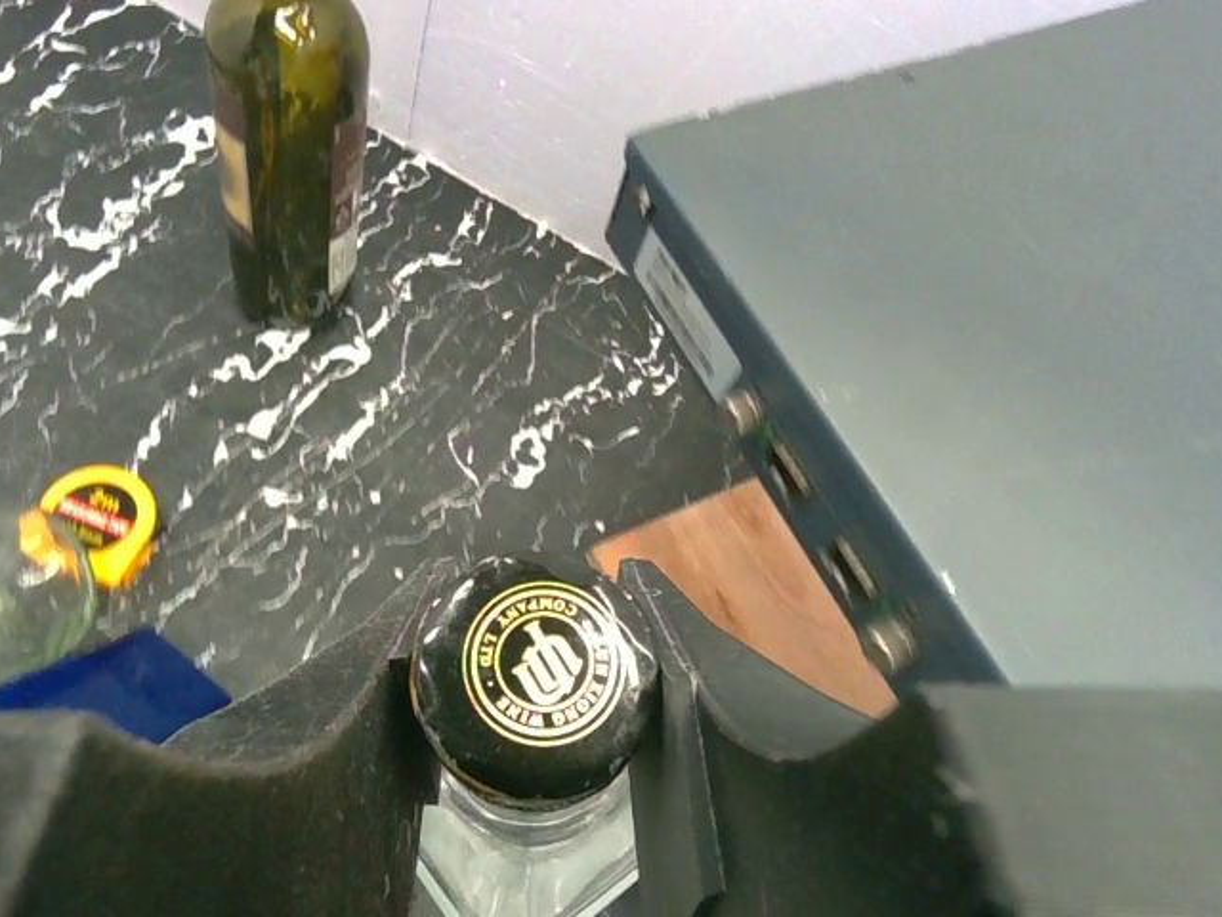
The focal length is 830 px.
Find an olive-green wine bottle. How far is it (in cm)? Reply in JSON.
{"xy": [287, 46], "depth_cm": 36.1}
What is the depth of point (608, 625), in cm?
10.3
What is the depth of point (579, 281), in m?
0.602
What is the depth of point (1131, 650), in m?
0.180
